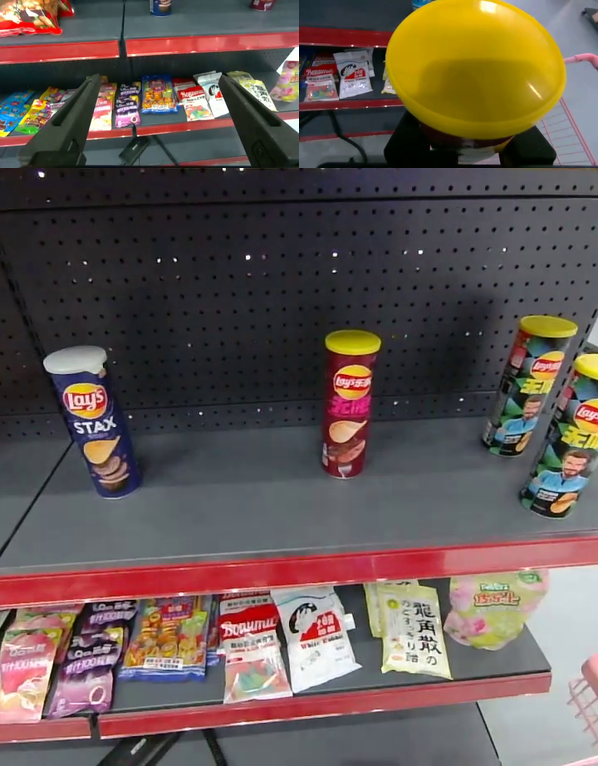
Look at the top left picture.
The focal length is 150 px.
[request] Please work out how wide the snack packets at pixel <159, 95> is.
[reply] about 0.145m
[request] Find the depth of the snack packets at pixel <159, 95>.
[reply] about 0.721m
